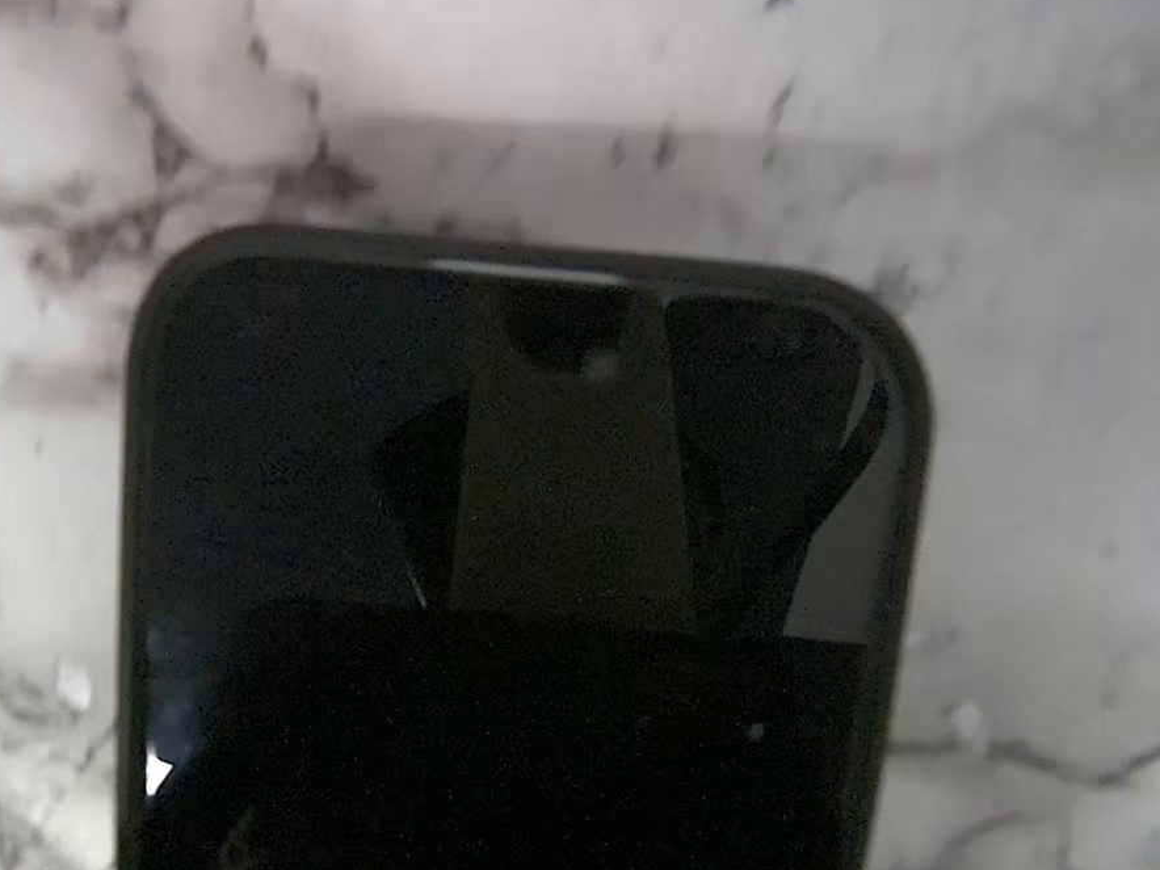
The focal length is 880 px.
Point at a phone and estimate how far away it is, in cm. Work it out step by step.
Position in the image: (524, 497)
Edges: (121, 742), (880, 762)
Apparent size = √((880 − 121)² + (762 − 742)²) = 759 px
Real size ≈ 7.4 cm
Distance from the camera = focal length × real size ÷ apparent size = 880 × 7.4 ÷ 759 = 8.6 cm
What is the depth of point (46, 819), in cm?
10.8
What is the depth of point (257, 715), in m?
0.086
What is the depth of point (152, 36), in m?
0.096
